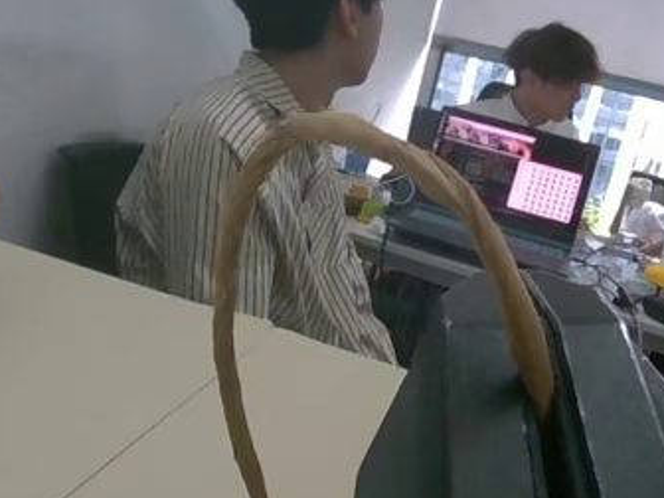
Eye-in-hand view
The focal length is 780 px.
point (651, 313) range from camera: 113.6 centimeters
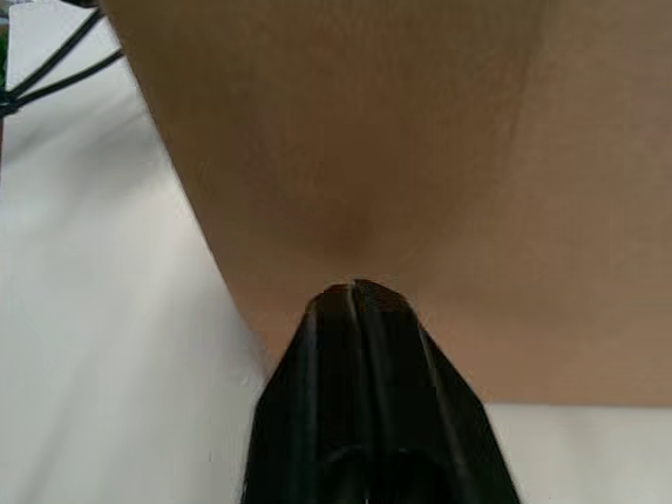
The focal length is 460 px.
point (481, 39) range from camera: 6.1 centimeters
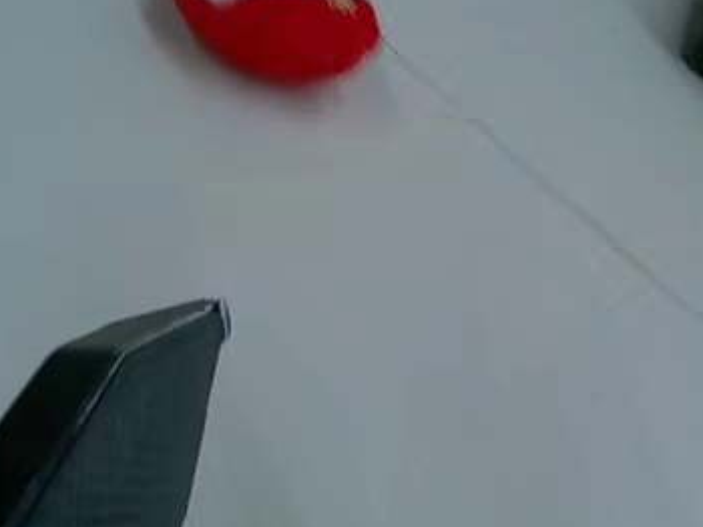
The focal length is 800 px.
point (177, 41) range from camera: 26.9 centimeters
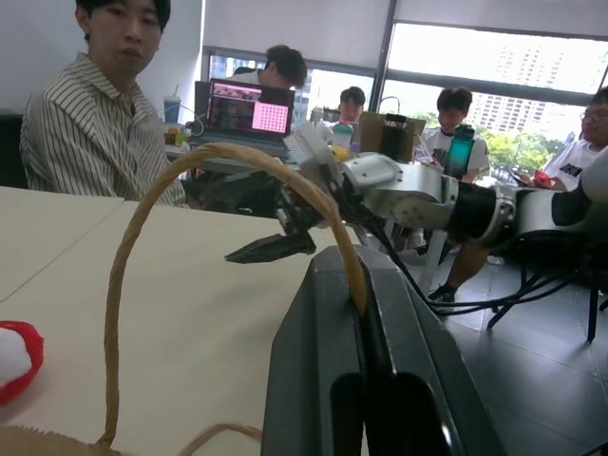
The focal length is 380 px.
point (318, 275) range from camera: 7.3 centimeters
